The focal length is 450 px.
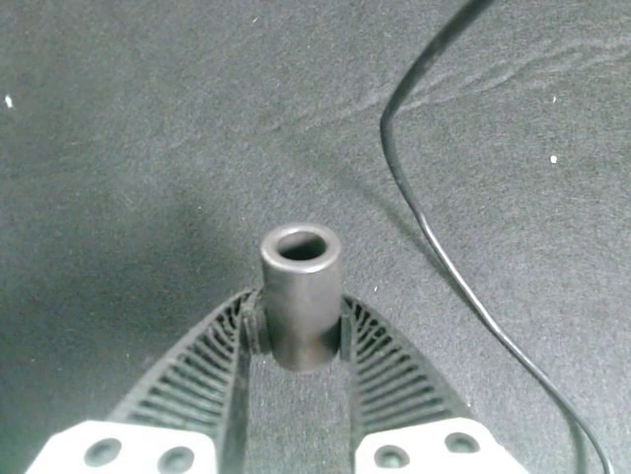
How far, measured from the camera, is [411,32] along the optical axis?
207 mm

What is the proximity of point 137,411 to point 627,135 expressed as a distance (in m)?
0.22

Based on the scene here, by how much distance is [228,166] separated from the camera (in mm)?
198

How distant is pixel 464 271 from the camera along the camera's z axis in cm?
19.0

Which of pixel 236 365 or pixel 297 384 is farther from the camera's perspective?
pixel 297 384

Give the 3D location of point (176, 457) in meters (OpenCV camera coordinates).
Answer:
(-0.022, 0.038, 0.075)

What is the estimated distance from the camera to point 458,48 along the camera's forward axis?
8.04 inches

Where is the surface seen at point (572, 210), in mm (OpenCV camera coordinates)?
(111, -9, 192)

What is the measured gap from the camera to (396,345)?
0.10 metres

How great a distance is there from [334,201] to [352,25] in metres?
0.09

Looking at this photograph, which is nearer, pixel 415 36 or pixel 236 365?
pixel 236 365

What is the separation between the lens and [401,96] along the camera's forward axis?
0.20 metres

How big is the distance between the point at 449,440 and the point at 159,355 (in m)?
0.14

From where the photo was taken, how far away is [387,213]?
0.637ft

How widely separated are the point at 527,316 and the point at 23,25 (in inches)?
10.45

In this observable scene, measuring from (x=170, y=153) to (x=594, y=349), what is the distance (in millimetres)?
197

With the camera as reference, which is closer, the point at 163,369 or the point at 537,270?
the point at 163,369

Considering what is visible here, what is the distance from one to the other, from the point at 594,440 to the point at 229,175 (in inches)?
7.13

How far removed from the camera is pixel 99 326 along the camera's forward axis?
190mm

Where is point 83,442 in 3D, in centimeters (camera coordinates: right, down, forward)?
(-3.8, 3.5, 7.5)

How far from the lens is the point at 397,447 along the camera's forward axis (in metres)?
0.07
